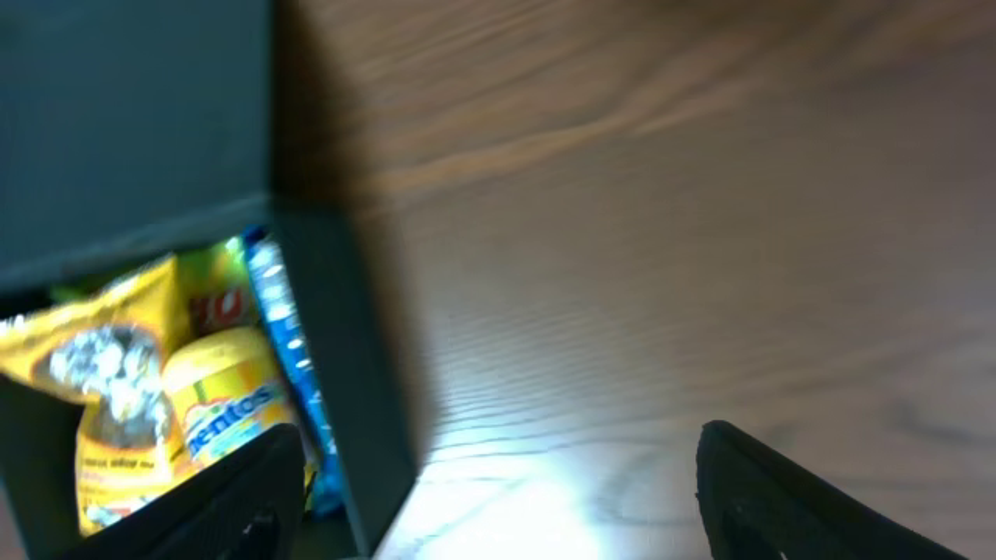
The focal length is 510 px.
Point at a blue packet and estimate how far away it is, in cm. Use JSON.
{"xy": [271, 304], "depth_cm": 27.5}
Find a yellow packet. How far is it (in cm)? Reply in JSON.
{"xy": [84, 350], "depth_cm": 27.4}
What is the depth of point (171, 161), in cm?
24.9
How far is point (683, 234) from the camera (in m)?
0.283
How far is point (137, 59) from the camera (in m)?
0.288
